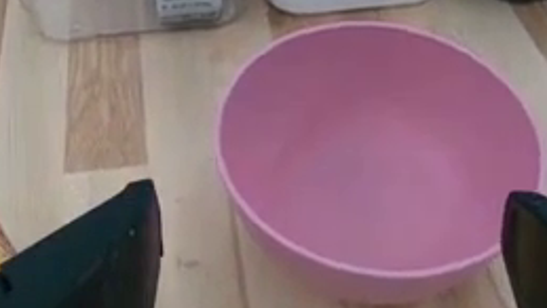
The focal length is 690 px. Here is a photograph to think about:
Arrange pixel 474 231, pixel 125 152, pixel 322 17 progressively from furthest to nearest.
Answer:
pixel 322 17 > pixel 125 152 > pixel 474 231

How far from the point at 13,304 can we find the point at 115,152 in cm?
33.0

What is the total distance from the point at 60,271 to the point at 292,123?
0.929 ft

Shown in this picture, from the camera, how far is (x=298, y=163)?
36.0cm

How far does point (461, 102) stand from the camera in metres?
0.35

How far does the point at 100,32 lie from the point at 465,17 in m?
0.25

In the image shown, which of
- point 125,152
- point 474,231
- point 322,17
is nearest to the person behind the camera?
point 474,231

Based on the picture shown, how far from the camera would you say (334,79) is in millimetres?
361

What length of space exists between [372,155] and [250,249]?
83 mm

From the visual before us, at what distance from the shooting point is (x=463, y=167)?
0.35 m

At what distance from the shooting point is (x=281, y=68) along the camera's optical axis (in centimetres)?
34.3

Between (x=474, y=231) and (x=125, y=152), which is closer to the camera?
(x=474, y=231)

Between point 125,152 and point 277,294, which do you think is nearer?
point 277,294

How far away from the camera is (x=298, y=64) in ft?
1.14

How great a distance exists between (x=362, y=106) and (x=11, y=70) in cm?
22.2

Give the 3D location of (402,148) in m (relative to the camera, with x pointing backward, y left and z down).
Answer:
(-0.371, -0.069, -0.003)

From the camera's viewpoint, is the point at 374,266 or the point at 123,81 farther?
the point at 123,81

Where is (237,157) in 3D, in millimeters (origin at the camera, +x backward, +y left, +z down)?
(-314, 16, 1)

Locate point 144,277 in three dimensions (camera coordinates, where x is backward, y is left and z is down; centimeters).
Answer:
(-9.7, 1.8, 1.7)

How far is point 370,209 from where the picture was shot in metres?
0.35

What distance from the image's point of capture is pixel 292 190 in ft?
1.15

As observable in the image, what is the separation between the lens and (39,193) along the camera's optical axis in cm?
37.2
